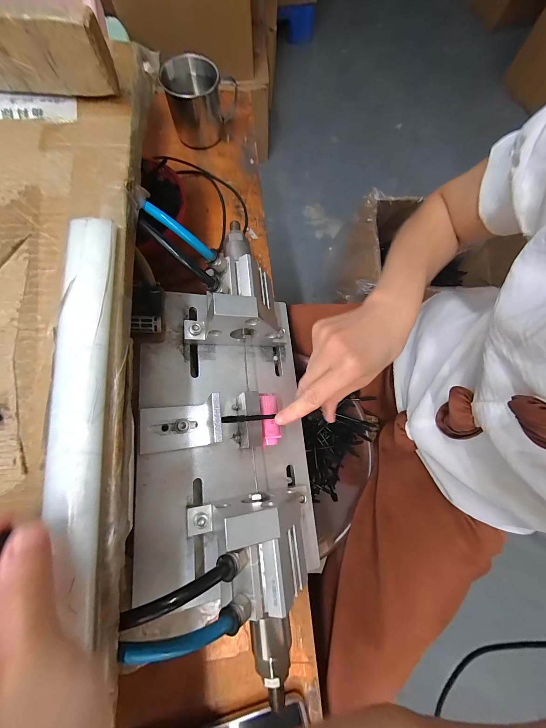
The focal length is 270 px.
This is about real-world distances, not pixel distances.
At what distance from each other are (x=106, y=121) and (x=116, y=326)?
0.176 m

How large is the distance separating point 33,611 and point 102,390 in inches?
3.76

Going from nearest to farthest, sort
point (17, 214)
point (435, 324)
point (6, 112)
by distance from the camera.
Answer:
1. point (17, 214)
2. point (6, 112)
3. point (435, 324)

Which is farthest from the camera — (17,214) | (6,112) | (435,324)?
(435,324)

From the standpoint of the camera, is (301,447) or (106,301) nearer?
(106,301)

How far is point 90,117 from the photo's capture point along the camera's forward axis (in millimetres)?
214

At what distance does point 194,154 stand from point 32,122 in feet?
0.786

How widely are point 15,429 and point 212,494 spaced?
0.147 m

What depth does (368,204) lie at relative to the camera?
0.719 m

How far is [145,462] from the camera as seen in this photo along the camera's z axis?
22.6 centimetres

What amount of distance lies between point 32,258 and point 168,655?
9.83 inches

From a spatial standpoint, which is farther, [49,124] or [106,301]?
[49,124]

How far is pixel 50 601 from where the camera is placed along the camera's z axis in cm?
10.7

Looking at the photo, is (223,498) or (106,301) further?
(223,498)

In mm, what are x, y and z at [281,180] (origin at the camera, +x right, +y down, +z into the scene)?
(44, -997, 1465)

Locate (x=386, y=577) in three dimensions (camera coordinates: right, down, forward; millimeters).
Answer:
(150, 282, 356)

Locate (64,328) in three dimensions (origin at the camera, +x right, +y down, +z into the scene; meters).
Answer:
(-0.122, -0.021, 0.158)

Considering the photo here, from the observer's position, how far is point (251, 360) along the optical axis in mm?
290

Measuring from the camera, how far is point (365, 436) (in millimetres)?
466

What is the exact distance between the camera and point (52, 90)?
8.25 inches

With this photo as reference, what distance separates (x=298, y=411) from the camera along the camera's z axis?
23.1 cm

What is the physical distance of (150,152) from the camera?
1.324 feet

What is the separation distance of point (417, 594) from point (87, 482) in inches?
16.17
